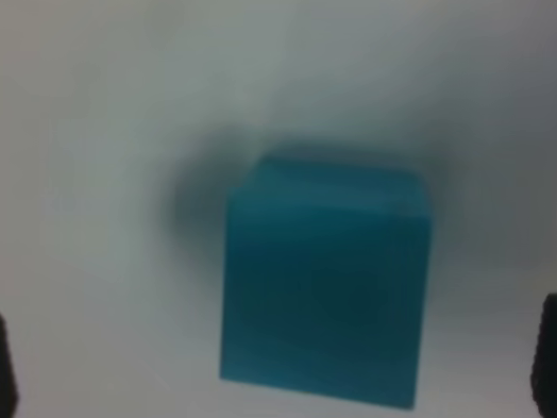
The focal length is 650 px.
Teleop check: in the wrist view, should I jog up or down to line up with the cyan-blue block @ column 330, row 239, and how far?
Up: 1.3 centimetres
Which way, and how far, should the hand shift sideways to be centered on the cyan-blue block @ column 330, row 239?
Right: 1.4 centimetres
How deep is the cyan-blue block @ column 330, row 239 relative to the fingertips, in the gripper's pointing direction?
1.1 centimetres
